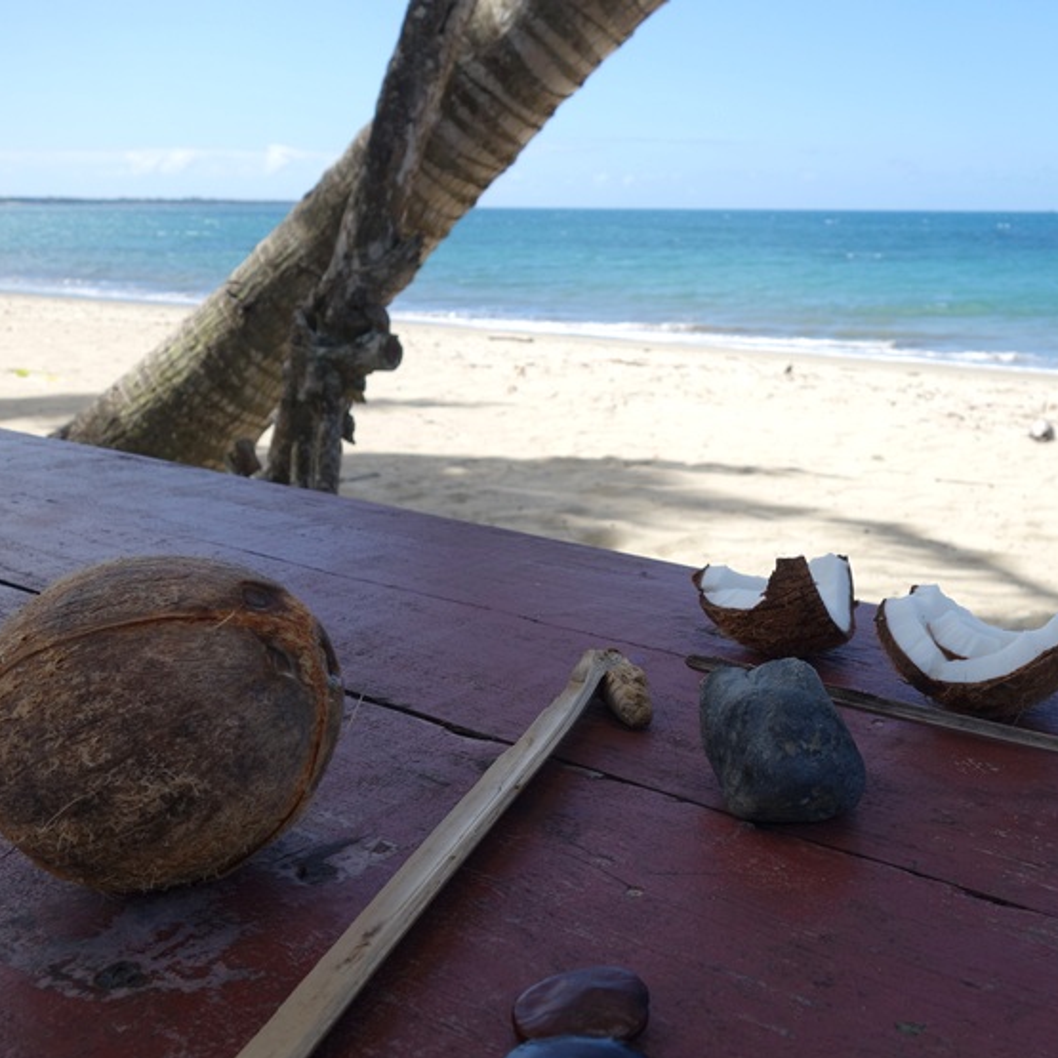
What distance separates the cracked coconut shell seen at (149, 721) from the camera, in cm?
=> about 51.5 cm
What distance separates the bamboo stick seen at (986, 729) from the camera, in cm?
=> about 68.6 cm
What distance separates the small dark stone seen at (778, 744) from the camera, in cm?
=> about 59.9 cm
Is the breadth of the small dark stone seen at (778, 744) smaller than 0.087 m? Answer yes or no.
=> yes
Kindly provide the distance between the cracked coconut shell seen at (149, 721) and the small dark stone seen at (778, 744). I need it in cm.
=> about 21.4 cm
